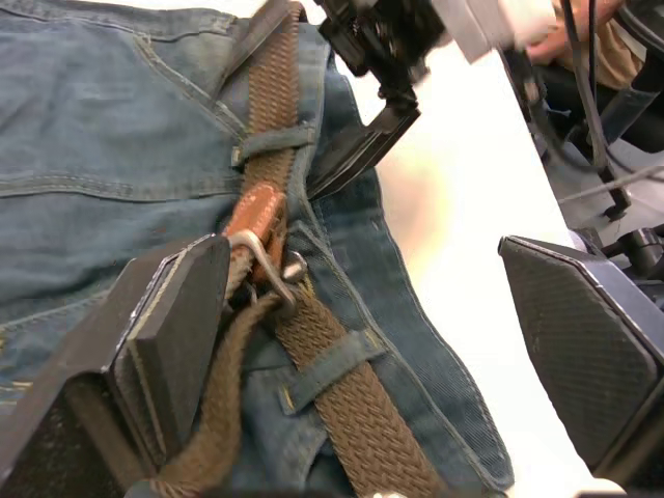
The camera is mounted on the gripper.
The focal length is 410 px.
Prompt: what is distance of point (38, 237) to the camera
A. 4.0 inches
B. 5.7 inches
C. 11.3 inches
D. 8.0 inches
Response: D

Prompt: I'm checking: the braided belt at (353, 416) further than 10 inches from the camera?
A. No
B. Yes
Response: A

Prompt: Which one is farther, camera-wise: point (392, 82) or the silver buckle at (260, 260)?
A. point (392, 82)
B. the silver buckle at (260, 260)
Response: A

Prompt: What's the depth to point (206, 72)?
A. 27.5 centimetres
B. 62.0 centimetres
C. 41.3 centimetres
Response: A

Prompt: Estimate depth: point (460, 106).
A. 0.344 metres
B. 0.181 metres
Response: A

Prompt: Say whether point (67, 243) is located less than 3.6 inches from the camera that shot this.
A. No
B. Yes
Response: A

